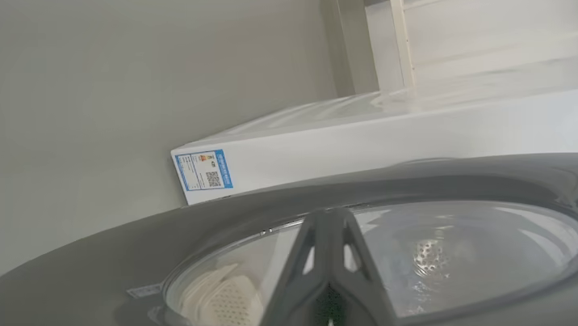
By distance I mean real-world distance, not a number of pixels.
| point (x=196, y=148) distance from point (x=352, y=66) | 73.2 cm |
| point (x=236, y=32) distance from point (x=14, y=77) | 48.0 cm |
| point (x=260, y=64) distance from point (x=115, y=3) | 37.3 cm |
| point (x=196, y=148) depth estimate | 66.9 cm |
